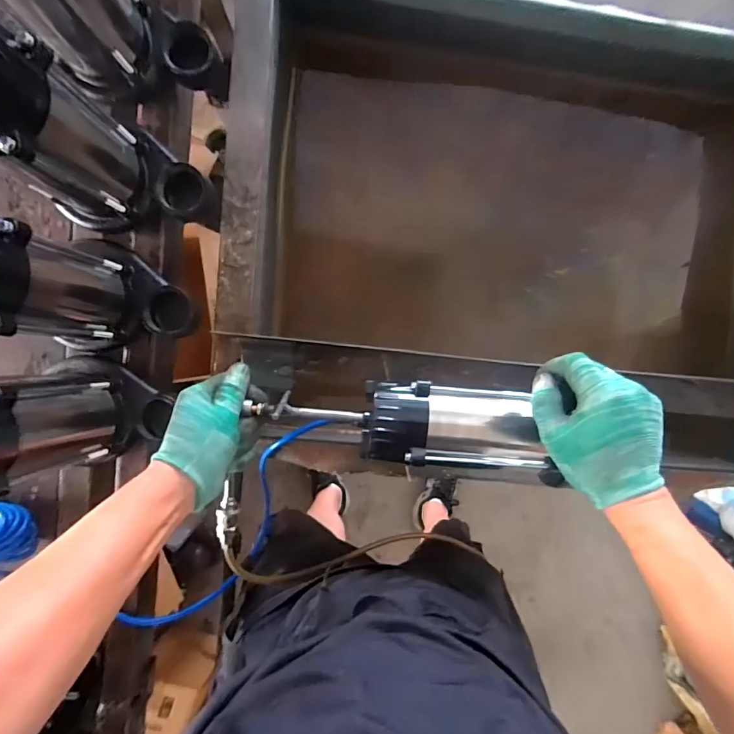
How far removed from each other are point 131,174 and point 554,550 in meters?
1.386

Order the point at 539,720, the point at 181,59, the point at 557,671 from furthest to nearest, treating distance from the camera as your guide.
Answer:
the point at 557,671 → the point at 181,59 → the point at 539,720

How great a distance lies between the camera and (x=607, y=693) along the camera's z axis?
1.173m

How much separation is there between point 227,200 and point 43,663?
45.3 cm

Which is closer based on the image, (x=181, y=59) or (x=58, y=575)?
(x=58, y=575)

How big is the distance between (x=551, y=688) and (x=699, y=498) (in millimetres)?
715

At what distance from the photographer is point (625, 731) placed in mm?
1132

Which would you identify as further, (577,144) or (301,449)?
(577,144)

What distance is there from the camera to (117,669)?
0.559 metres

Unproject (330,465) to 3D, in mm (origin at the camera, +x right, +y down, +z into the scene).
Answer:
(-42, 127, 557)

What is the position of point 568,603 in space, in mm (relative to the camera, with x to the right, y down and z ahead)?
(634, 740, 1283)

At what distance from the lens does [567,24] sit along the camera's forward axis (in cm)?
54.8

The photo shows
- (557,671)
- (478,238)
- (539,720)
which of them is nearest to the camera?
(539,720)

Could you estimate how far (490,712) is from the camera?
0.943 feet

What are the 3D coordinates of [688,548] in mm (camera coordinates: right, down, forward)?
(248, 140, 311)

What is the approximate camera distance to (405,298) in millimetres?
633

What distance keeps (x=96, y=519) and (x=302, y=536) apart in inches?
18.71

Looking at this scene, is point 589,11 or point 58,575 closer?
point 58,575

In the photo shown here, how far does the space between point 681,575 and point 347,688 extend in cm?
25.3

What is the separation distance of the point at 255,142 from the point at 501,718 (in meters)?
0.601

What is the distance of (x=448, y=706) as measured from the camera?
0.920 feet

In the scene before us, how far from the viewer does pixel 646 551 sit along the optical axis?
0.318 m

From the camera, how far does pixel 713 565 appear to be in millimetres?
301
